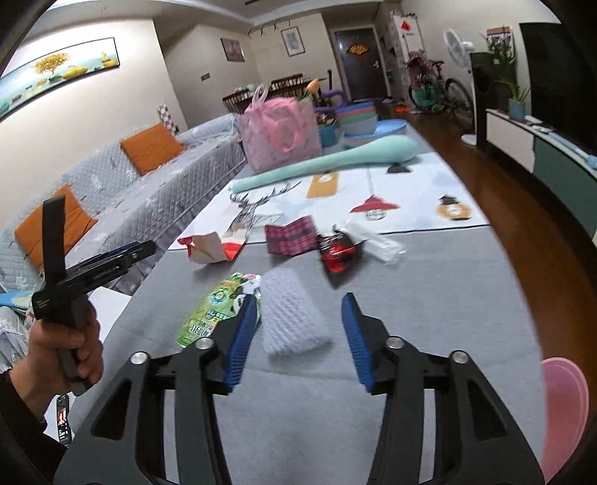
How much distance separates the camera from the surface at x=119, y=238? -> 0.749 m
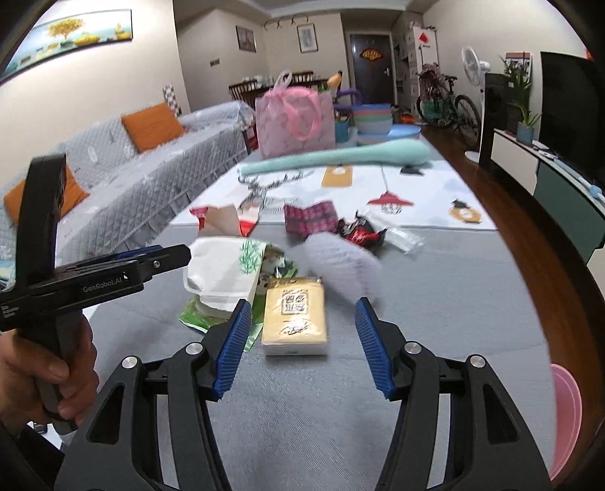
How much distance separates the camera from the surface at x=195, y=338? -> 0.208 m
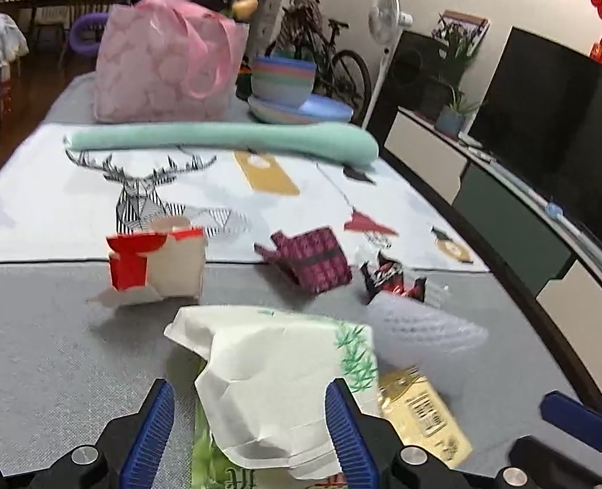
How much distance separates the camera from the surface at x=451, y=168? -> 1.482 m
